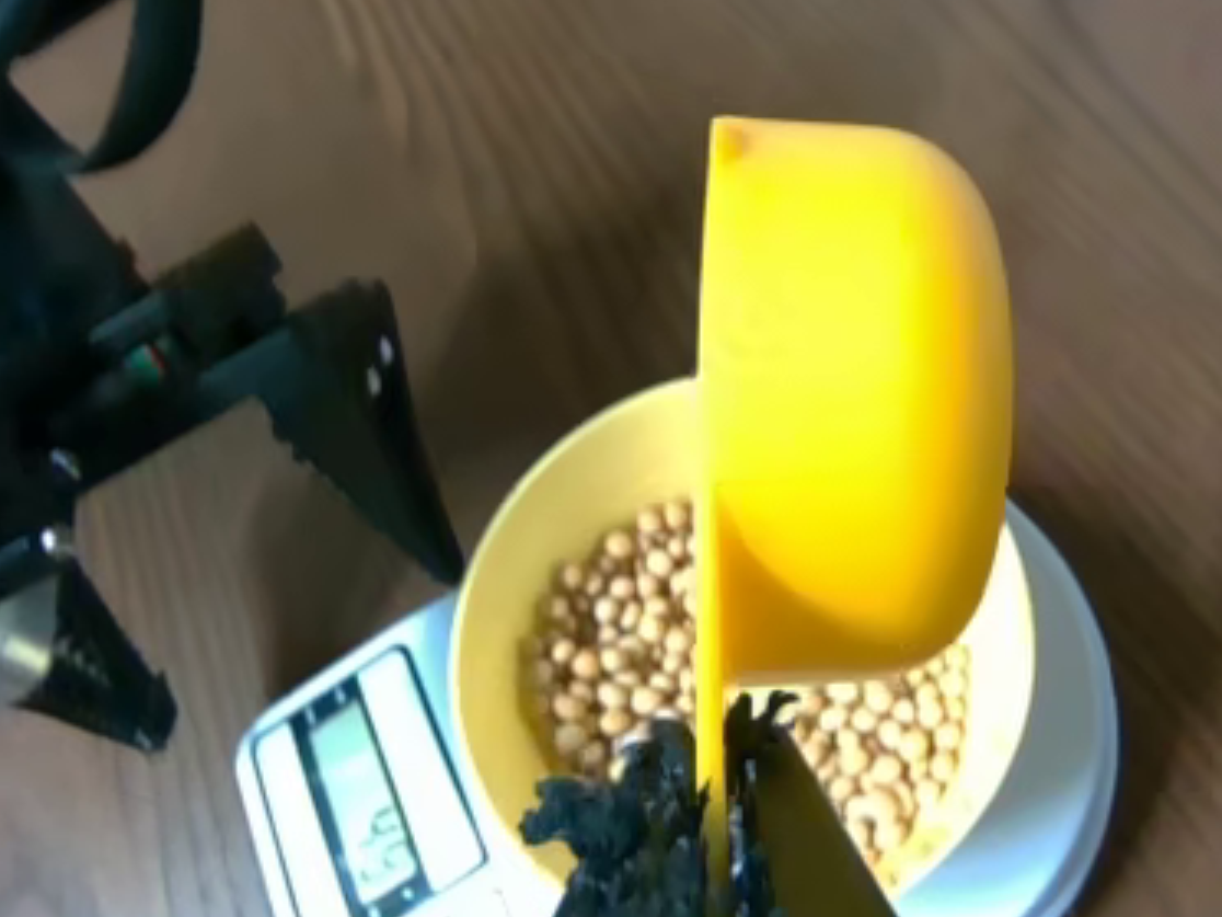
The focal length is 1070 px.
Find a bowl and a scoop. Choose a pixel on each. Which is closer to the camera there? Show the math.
Bowl: pixel (619, 465), depth ≈ 24.8 cm
Scoop: pixel (855, 310), depth ≈ 9.3 cm
Compare the depths: 9.3 < 24.8
Closer: scoop
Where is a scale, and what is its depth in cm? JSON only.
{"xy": [415, 905], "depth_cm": 26.5}
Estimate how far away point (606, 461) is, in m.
0.246
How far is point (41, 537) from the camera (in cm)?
18.2
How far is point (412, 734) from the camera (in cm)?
28.4
